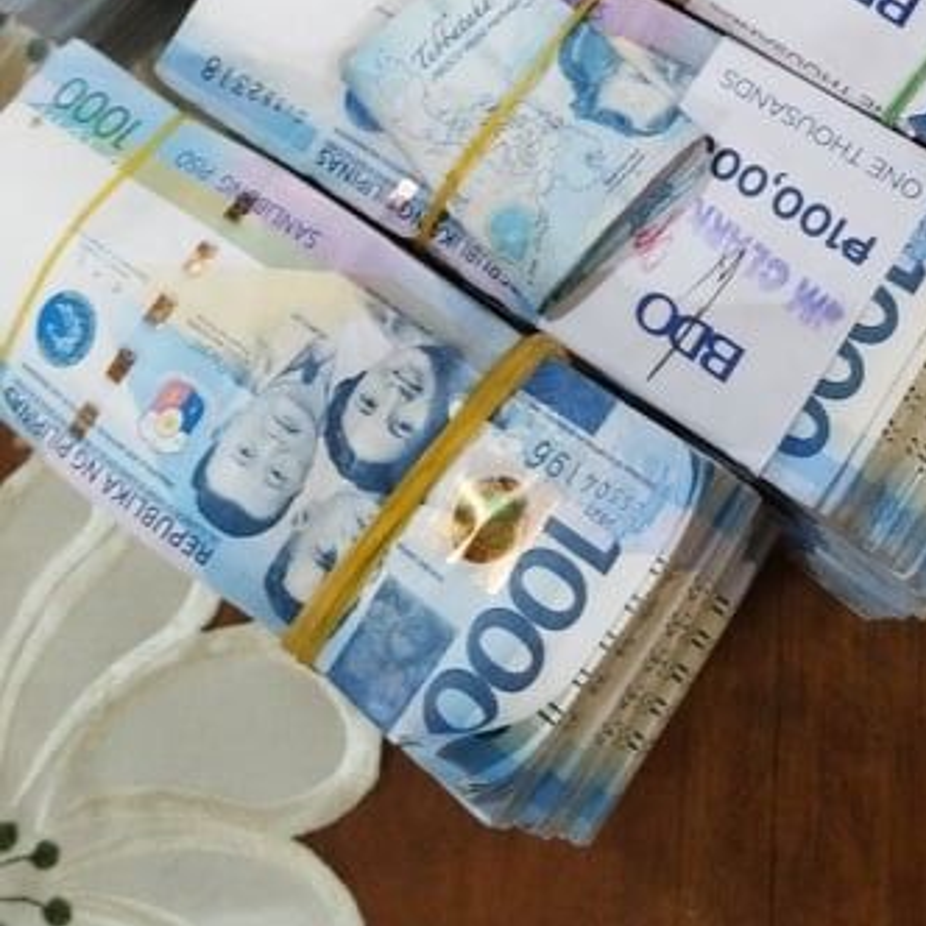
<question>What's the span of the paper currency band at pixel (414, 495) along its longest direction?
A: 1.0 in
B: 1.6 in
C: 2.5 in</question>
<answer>C: 2.5 in</answer>
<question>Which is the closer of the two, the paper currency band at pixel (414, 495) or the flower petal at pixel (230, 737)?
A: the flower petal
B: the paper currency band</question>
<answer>B: the paper currency band</answer>
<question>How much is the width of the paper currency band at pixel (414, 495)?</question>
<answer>0.2 in</answer>
